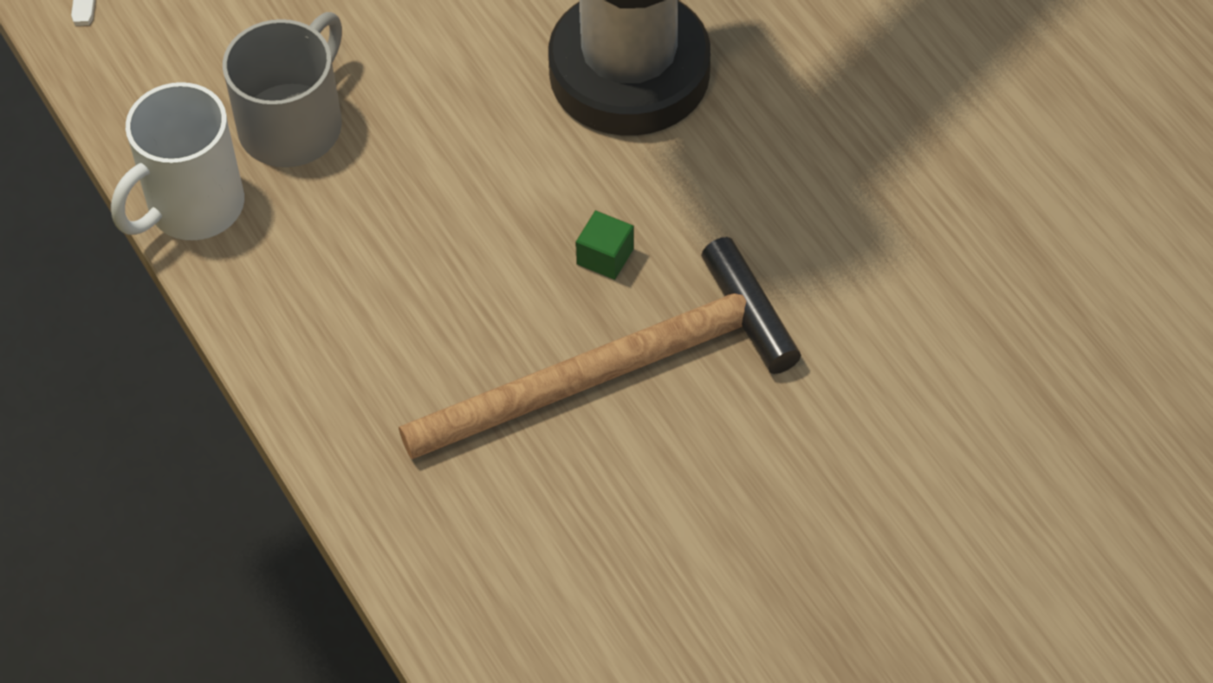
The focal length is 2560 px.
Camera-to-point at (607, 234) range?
6.2 ft.
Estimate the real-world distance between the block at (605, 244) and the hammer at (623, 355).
0.3 ft.
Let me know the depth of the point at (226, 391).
6.1 ft.
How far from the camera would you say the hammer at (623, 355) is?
6.0 ft.
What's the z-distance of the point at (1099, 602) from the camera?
5.7 ft.
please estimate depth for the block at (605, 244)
6.1 ft.
